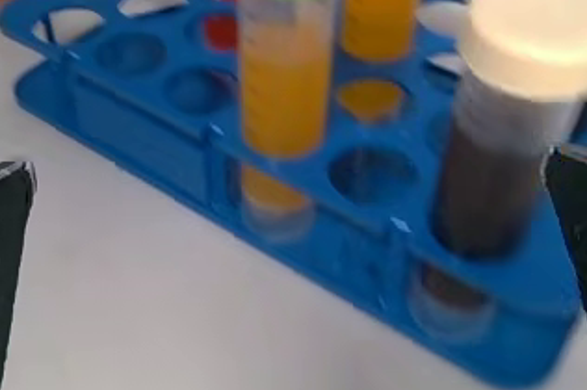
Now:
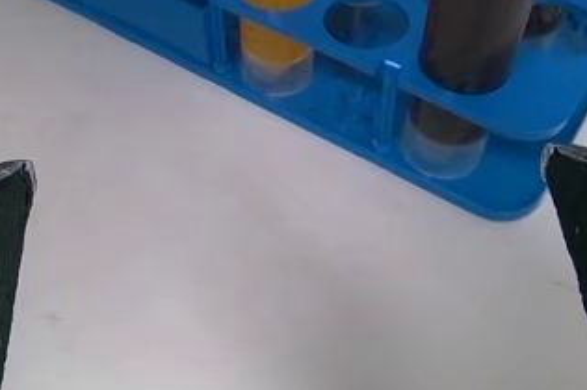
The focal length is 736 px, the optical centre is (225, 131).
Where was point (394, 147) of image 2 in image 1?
[401, 305]
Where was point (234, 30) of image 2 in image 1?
[235, 173]
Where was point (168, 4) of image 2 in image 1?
[167, 141]
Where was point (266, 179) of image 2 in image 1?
[263, 334]
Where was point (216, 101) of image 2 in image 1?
[213, 242]
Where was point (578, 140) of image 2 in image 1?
out of view
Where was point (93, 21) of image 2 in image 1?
[90, 148]
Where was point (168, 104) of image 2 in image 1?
[162, 244]
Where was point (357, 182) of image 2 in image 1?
[359, 342]
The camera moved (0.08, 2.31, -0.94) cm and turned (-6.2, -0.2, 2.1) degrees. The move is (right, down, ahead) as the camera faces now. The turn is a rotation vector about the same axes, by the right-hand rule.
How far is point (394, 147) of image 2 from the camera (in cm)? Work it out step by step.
Match in image 1: (401, 305)
Lens distortion: small
Without the rotation = (401, 305) rotated by (6.2, 0.2, -2.1) degrees = (405, 216)
Parallax in y = 216 - 147 = 69 px
Pixels from centre = 216 - 131 = 85 px
Depth = (focal length * move down - pixels from centre * move ahead) / parallax = (736 * 2.31 - 85 * (-0.94)) / 69 = (1700.16 - (-79.9)) / 69 = 1780.06 / 69 = 25.8 cm
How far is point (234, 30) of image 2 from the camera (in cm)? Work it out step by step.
Match in image 1: (235, 173)
Lens distortion: small
Without the rotation = (235, 173) rotated by (6.2, 0.2, -2.1) degrees = (238, 93)
Parallax in y = 93 - 30 = 63 px
Pixels from centre = 93 - 131 = -38 px
Depth = (focal length * move down - pixels from centre * move ahead) / parallax = (736 * 2.31 - (-38) * (-0.94)) / 63 = (1700.16 - 35.72) / 63 = 1664.44 / 63 = 26.4 cm
